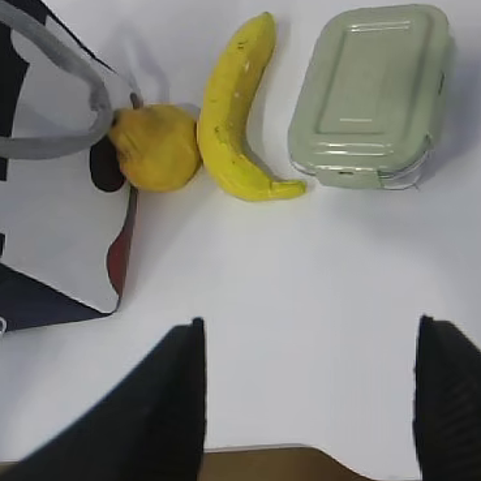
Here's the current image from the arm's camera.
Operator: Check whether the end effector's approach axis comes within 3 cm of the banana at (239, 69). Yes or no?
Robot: No.
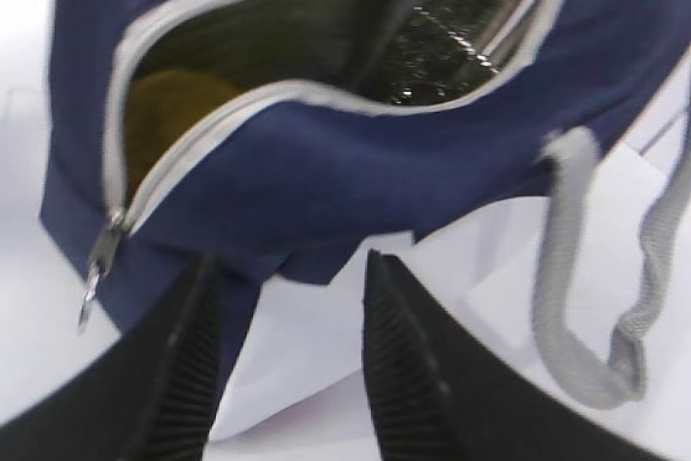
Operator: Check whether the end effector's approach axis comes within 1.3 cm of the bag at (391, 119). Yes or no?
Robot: No.
